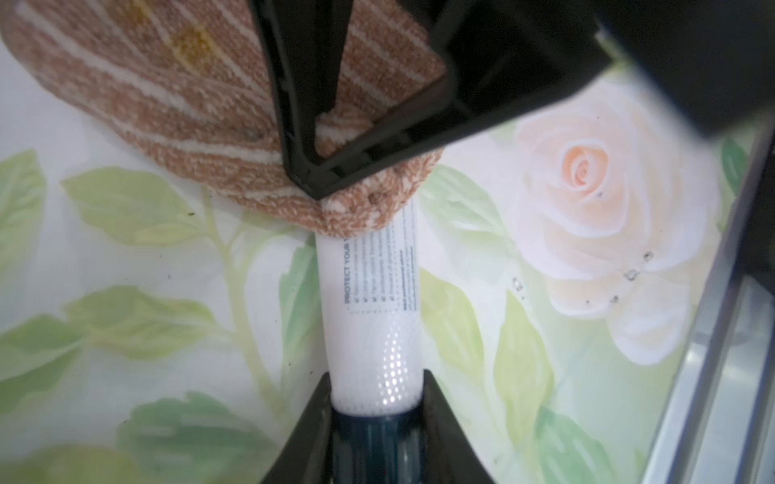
Any idea how wide the white plastic toothpaste tube located at (367,268) is? I need it in cm. About 3.2cm, judging by the image.
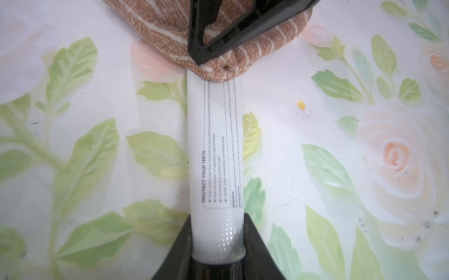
Any idea how wide the white toothpaste tube located at (214,99) is? I need it in cm. About 3.5cm, judging by the image.
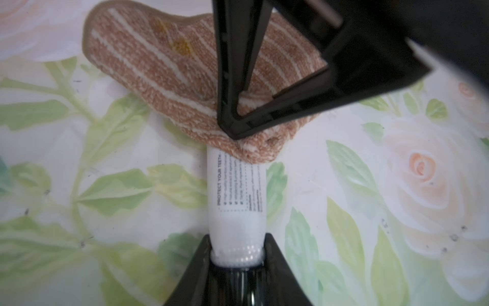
Any idea how wide the tube located at (236,180) is? I need it in cm. About 3.2cm, judging by the image.
